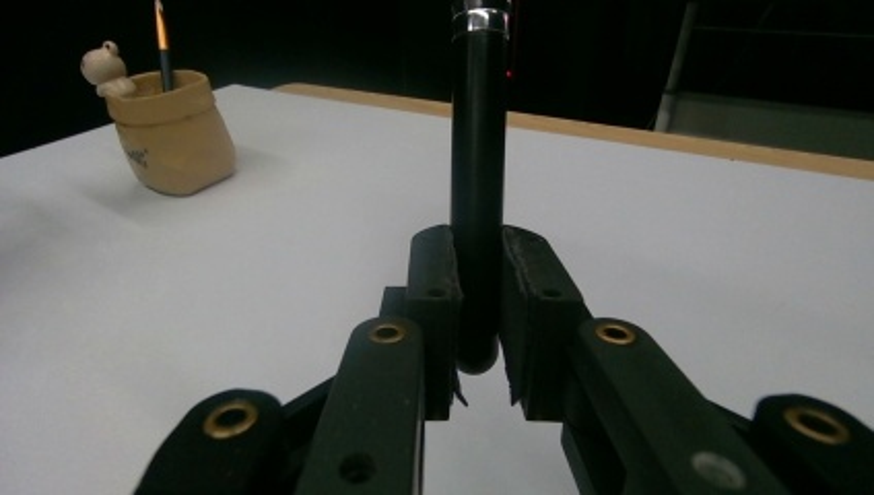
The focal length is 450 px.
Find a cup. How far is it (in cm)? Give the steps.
Location: (178, 145)
Endpoints: (123, 150), (217, 113)
Size in pixels = sqrt((217 - 123)^2 + (150 - 113)^2) = 101 px
Real size ≈ 7.4 cm
Depth = focal length * real size / size in pixels = 450 * 7.4 / 101 = 33.0 cm
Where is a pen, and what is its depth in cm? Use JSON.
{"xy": [167, 75], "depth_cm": 34.6}
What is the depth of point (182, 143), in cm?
32.4
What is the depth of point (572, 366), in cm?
7.2
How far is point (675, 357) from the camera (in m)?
0.188
